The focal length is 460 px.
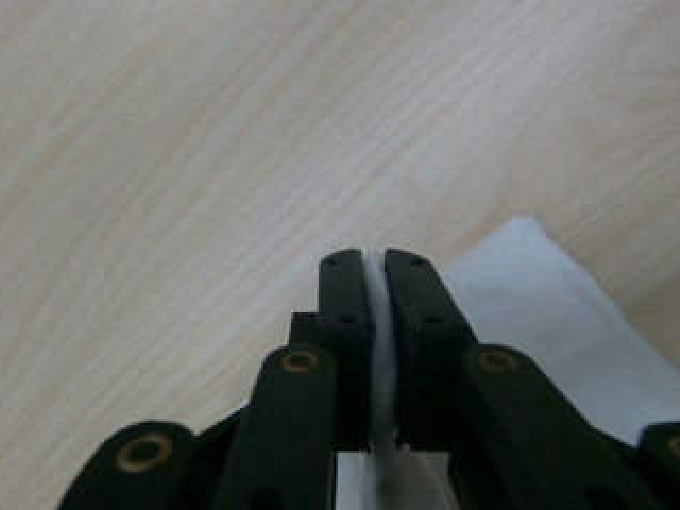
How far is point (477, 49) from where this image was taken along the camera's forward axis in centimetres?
19.0

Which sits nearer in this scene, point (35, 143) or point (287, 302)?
point (287, 302)

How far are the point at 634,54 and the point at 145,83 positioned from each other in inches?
8.45

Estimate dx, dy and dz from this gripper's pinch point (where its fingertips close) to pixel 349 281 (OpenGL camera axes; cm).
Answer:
(-0.6, 0.2, 2.2)

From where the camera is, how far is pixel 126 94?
229mm

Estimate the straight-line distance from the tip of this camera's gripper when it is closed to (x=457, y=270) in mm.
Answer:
86

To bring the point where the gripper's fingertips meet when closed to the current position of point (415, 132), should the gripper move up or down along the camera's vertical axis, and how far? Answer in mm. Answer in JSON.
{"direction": "up", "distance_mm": 59}

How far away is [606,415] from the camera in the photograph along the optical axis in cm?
16.7

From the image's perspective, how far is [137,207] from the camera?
22.6cm

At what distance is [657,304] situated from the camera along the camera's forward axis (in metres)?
0.173

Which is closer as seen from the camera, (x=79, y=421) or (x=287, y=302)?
(x=287, y=302)

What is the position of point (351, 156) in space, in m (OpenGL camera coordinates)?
(0.005, 0.043, -0.201)

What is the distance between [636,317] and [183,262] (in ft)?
0.633

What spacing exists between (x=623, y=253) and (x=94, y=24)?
26.9 cm

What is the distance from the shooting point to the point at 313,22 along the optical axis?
0.207 m

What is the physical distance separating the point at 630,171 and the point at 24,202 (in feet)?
0.940

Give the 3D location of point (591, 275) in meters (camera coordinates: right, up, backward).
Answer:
(0.097, -0.008, -0.178)

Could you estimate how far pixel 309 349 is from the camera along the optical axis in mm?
72

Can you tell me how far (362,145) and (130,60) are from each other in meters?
0.128

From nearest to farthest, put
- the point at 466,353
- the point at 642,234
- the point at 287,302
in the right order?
the point at 466,353, the point at 642,234, the point at 287,302

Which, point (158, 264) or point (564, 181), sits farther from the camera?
point (158, 264)

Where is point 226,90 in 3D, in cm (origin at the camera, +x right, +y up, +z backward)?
(-5.4, 7.7, -21.6)

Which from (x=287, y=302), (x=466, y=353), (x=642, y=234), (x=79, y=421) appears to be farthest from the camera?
(x=79, y=421)

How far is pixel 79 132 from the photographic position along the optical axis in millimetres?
235

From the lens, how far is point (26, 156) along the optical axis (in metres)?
0.242

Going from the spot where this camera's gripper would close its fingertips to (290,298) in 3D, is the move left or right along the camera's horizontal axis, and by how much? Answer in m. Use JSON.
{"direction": "left", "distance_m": 0.030}

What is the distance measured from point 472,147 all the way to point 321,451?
16.3cm
